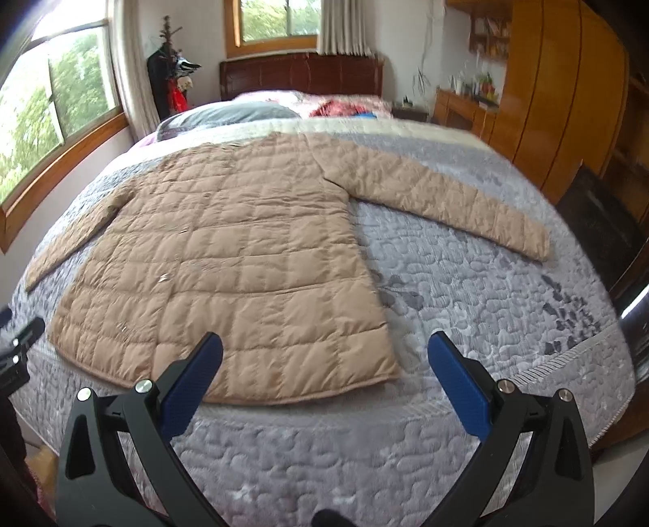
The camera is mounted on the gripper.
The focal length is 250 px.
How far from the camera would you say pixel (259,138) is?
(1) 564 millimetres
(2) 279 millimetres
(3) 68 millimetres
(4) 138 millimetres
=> (1) 564 millimetres
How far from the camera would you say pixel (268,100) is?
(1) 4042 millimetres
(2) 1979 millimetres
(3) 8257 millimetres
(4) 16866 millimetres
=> (2) 1979 millimetres
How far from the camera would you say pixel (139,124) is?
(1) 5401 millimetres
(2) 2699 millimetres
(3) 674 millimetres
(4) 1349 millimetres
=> (4) 1349 millimetres
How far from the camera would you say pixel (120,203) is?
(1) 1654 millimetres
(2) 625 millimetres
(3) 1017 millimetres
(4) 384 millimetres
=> (4) 384 millimetres
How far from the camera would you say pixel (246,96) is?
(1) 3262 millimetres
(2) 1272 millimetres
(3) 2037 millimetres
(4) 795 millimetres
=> (3) 2037 millimetres
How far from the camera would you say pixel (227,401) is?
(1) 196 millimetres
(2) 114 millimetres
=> (1) 196 millimetres
